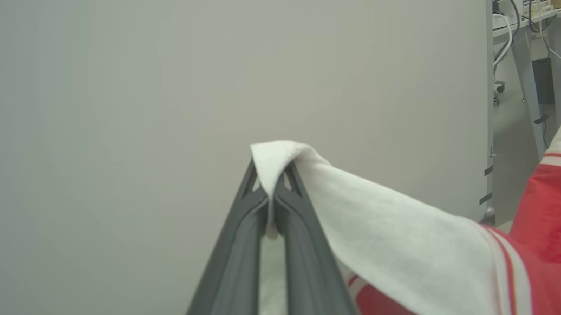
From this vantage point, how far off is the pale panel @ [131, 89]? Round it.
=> About 13 in.
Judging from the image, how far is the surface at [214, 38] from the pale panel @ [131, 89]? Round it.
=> About 5 in.
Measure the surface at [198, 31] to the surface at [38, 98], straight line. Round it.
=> About 9 in.
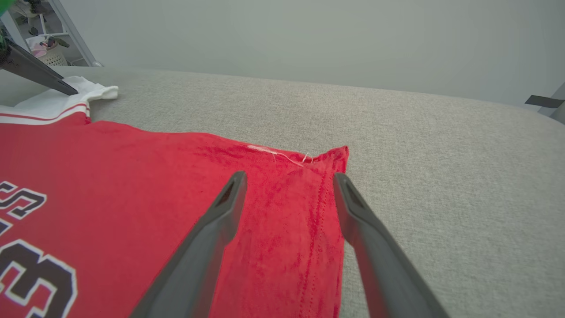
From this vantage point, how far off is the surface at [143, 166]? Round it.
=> About 7 in.
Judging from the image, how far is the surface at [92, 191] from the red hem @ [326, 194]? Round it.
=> About 7 in.
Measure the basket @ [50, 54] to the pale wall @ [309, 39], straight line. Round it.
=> About 60 in.
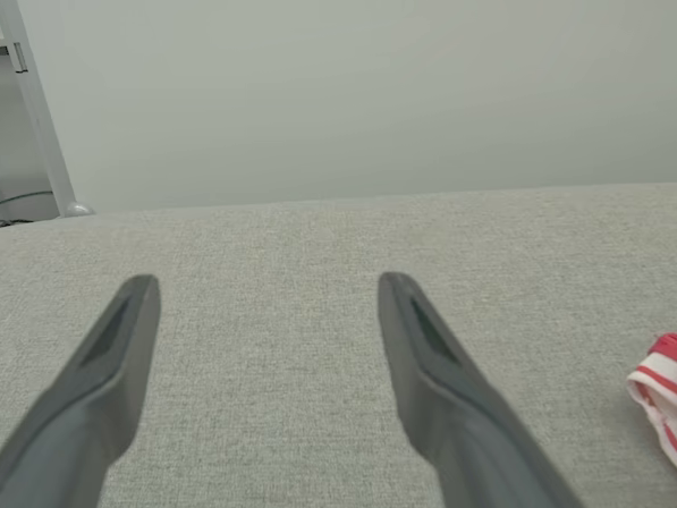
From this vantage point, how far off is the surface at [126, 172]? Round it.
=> About 27 in.
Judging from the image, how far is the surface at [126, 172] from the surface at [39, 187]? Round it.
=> About 32 in.
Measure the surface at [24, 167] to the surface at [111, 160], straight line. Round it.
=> About 39 in.
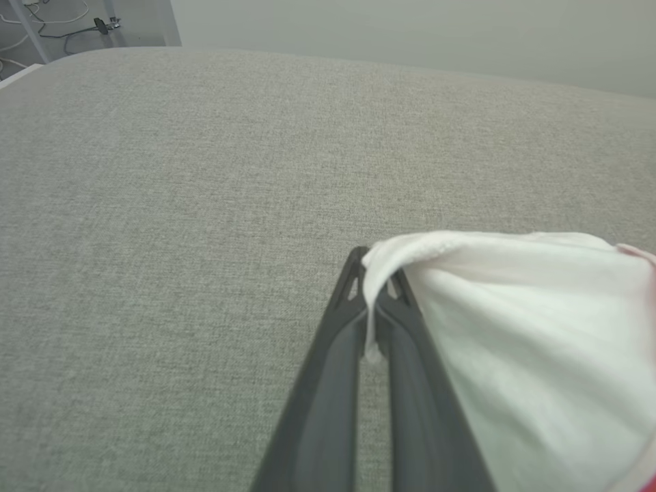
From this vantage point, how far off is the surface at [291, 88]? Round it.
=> About 11 in.
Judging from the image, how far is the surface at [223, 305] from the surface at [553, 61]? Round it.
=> About 24 in.
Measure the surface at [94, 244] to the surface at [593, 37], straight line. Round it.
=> About 27 in.
